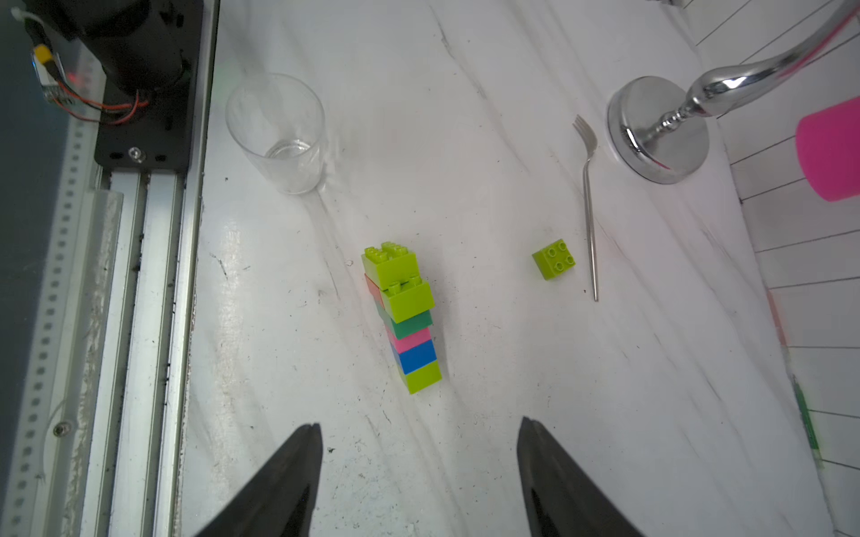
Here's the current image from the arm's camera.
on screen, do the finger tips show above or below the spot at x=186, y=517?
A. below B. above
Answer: B. above
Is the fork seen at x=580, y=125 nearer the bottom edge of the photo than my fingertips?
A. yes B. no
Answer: B. no
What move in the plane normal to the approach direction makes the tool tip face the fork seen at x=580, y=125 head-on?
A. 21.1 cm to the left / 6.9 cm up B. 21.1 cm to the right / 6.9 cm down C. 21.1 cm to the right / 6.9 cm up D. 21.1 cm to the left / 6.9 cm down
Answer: C. 21.1 cm to the right / 6.9 cm up
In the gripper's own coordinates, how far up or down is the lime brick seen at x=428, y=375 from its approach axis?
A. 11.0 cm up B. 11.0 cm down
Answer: B. 11.0 cm down
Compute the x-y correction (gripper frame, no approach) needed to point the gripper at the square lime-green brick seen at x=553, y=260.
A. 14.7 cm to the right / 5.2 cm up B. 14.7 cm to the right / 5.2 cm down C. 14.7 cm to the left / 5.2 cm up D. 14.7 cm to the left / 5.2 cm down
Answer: B. 14.7 cm to the right / 5.2 cm down
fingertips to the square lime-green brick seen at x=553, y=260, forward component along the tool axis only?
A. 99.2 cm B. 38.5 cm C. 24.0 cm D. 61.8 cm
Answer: C. 24.0 cm
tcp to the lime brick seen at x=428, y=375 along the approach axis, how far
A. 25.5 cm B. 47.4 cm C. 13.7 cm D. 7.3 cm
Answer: C. 13.7 cm
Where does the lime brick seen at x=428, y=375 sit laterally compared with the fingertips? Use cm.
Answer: 0.7 cm to the right
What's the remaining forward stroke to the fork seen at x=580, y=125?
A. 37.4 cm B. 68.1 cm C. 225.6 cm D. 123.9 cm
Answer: A. 37.4 cm
